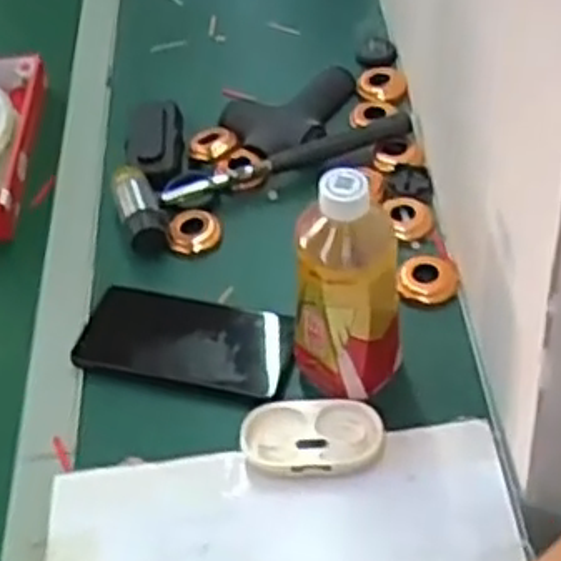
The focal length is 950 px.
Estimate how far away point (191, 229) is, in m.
0.81
